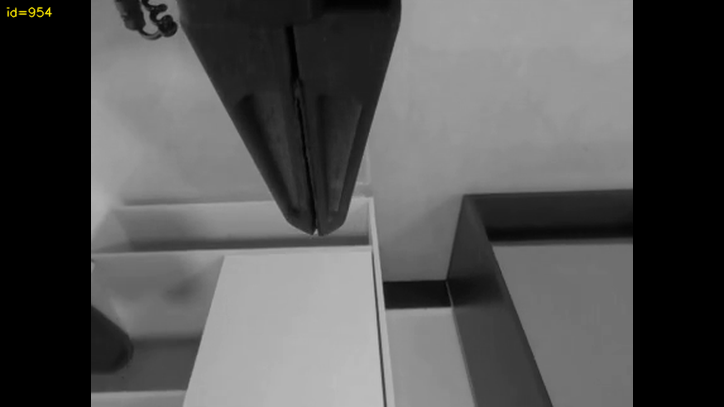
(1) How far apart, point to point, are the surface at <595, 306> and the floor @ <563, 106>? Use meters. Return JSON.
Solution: {"result_m": 0.364}
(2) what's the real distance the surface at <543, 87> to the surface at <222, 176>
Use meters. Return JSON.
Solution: {"result_m": 0.650}
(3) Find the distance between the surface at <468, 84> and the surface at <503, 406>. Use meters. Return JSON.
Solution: {"result_m": 0.560}
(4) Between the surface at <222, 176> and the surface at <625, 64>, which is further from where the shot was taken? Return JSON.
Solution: {"result": "surface at <222, 176>"}
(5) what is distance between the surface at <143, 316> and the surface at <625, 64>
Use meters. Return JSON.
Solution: {"result_m": 1.044}
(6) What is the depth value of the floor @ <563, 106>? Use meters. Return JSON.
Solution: {"result_m": 0.777}
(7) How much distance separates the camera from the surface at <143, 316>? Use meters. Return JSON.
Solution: {"result_m": 0.842}
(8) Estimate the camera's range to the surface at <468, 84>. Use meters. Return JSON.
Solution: {"result_m": 0.744}
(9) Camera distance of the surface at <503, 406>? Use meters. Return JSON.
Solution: {"result_m": 0.697}
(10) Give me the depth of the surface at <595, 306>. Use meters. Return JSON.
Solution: {"result_m": 0.667}
